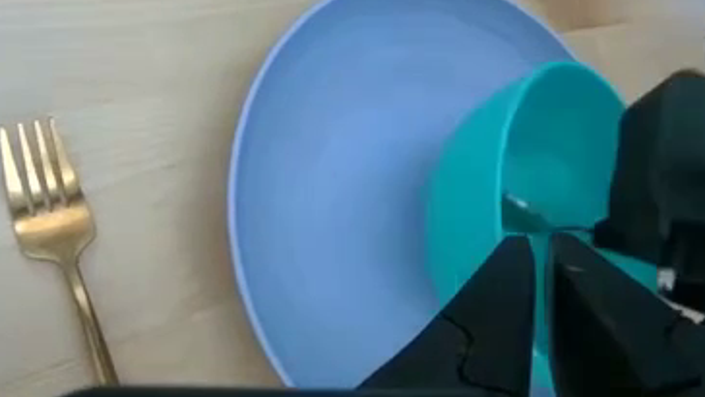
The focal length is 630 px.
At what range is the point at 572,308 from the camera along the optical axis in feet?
0.259

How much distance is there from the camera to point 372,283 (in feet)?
1.026

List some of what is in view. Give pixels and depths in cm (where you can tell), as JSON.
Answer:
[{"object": "teal bowl", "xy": [512, 186]}, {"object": "gold fork", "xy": [49, 217], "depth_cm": 25.4}, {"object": "pale lavender plate", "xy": [351, 167], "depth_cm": 31.6}]

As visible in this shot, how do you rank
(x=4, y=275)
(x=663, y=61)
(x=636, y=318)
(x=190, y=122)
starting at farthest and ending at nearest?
(x=663, y=61)
(x=190, y=122)
(x=4, y=275)
(x=636, y=318)

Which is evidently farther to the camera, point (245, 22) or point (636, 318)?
point (245, 22)

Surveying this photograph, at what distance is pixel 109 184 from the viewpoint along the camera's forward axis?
10.58 inches

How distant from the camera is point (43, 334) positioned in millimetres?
252

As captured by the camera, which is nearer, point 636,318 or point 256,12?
point 636,318

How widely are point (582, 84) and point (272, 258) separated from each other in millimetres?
167

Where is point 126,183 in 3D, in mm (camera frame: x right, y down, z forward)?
(-89, -7, 272)

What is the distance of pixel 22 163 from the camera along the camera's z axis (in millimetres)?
255

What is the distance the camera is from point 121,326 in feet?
0.865

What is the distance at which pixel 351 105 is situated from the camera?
320mm

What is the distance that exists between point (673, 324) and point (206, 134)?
0.247 metres

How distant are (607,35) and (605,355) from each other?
0.427 meters

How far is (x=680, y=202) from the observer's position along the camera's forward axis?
183 millimetres

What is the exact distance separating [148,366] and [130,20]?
5.65 inches

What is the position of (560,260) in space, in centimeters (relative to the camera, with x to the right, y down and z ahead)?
(3.1, 0.9, 9.0)
